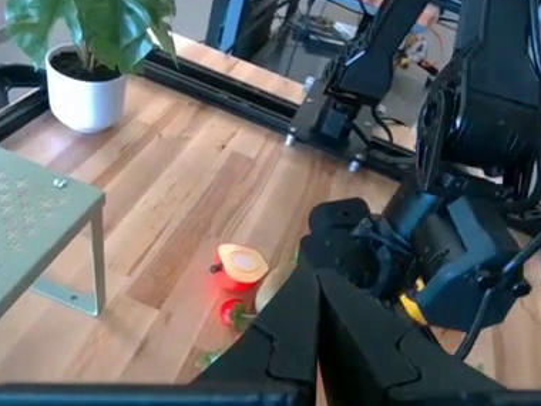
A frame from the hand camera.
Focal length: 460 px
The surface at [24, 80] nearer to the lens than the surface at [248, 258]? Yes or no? no
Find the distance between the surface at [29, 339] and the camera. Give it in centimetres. 39.3 cm
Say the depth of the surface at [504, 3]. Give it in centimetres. 33.1 cm
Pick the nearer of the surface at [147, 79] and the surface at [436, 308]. the surface at [436, 308]
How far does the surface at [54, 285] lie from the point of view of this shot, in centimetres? 43.5 cm
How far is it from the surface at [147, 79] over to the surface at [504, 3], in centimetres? 57.2 cm
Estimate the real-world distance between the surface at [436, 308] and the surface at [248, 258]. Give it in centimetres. 23.0 cm
